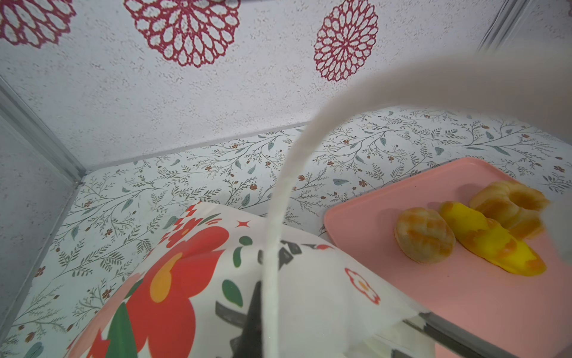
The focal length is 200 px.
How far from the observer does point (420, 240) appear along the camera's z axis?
0.949 feet

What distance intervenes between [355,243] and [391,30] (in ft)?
1.689

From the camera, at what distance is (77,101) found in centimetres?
43.7

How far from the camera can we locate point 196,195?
0.428 metres

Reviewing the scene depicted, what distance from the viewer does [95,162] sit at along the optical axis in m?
0.536

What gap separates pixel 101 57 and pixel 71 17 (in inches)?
2.49

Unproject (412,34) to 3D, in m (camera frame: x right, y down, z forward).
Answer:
(0.381, -0.354, 0.530)

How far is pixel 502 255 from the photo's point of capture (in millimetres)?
282

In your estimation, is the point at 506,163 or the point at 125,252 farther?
the point at 506,163

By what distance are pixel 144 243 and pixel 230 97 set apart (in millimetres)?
364

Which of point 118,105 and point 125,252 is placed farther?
point 118,105

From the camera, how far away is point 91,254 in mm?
355

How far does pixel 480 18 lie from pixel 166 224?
0.922 metres

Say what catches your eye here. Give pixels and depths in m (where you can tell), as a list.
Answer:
- long loaf (492, 242): 0.288 m
- ring bun (510, 207)
- white paper bag (309, 294)
- round roll (424, 236): 0.290 m

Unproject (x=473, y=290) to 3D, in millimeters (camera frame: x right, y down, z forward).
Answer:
(284, 147, 279)

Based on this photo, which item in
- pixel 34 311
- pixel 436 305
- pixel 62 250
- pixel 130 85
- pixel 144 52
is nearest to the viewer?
pixel 436 305

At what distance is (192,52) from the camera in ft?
1.426

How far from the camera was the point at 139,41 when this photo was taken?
15.76 inches
